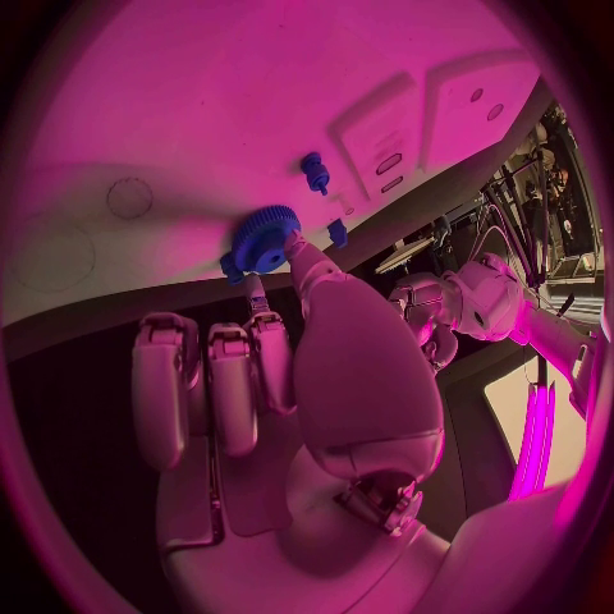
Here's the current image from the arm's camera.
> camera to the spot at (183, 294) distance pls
19.3 centimeters or so.
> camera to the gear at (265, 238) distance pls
12.6 centimeters or so.
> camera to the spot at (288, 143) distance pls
7.6 centimeters or so.
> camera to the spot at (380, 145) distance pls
8.8 centimeters or so.
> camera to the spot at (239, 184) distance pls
8.8 centimeters or so.
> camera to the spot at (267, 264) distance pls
14.0 centimeters or so.
